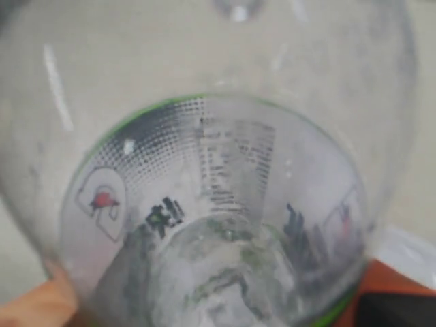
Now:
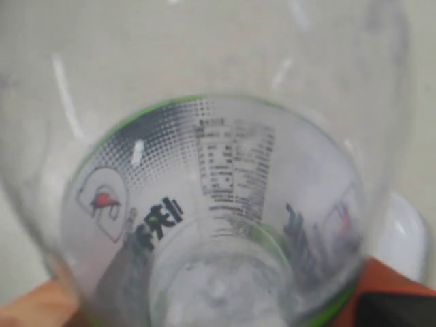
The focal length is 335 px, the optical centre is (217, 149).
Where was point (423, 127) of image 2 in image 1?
out of view
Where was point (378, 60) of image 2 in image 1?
[401, 108]
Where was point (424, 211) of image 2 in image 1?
out of view
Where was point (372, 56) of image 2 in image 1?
[396, 104]
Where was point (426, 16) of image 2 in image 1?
out of view
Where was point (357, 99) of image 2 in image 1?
[382, 145]
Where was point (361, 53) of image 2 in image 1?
[385, 101]
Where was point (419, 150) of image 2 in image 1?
out of view
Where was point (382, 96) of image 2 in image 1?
[406, 142]
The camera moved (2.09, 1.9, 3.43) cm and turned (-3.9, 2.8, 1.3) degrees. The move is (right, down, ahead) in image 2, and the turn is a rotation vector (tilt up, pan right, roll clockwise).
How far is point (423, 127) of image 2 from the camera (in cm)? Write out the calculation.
In image 1: out of view, so can't triangulate
Estimated depth ≈ 35.6 cm
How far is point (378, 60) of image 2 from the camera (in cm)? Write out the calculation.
In image 1: (401, 108)
Lens distortion: small
With the camera's turn undone = (401, 108) rotated by (3.9, -2.8, -1.3) degrees = (381, 82)
Shift in y = 82 − 60 = 22 px
Pixels from centre = 82 − 149 = -67 px
Depth = (focal length × move down − pixels from centre × move ahead) / shift = (335 × 1.9 − (-67) × 3.43) / 22 = (636.5 − (-229.81)) / 22 = 866.31 / 22 = 39.4 cm
